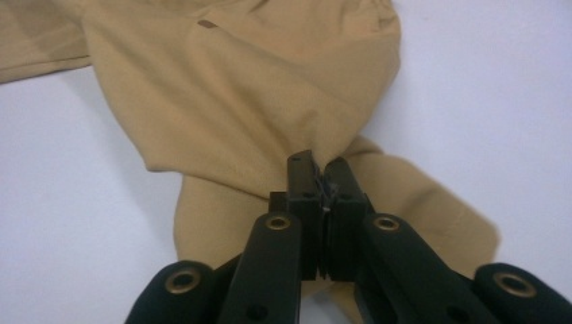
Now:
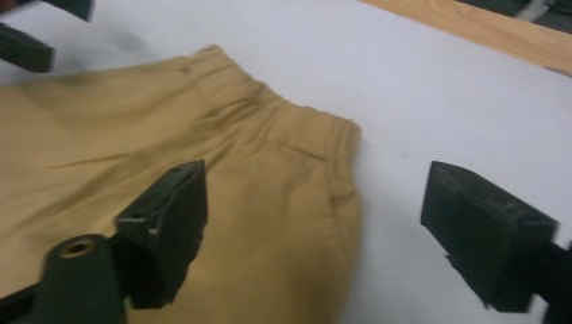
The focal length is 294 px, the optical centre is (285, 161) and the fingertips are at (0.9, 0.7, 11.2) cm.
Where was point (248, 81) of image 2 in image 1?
out of view
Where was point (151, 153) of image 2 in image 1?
out of view
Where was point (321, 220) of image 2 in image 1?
[372, 33]
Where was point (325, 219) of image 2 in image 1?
[375, 33]
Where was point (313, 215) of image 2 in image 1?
[365, 30]
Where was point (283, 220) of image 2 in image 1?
[339, 31]
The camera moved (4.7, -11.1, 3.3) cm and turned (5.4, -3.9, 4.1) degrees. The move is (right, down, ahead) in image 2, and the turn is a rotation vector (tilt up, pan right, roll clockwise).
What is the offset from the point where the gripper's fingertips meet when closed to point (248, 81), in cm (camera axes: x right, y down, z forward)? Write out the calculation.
Same point in image 1: out of view, so can't triangulate
Estimated depth ≈ 24.4 cm
Right of the camera = (x - centre x) × depth / focal length = (248 - 285) × 24.4 / 294 = -3.1 cm
Down from the camera = (y - centre y) × depth / focal length = (81 - 161) × 24.4 / 294 = -6.6 cm
From the fingertips = (right, down, depth) - fingertips = (-3.1, -6.6, 24.4) - (0.9, 0.7, 11.2) = (-4.0, -7.3, 13.2) cm
Would closing now pinch that exact spot? no
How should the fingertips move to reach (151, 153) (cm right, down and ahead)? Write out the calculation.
Same point in image 1: out of view, so can't triangulate
Estimated depth ≈ 21.8 cm
Right of the camera = (x - centre x) × depth / focal length = (151 - 285) × 21.8 / 294 = -9.9 cm
Down from the camera = (y - centre y) × depth / focal length = (153 - 161) × 21.8 / 294 = -0.6 cm
From the fingertips = (right, down, depth) - fingertips = (-9.9, -0.6, 21.8) - (0.9, 0.7, 11.2) = (-10.8, -1.3, 10.6) cm
Would closing now pinch that exact spot? no
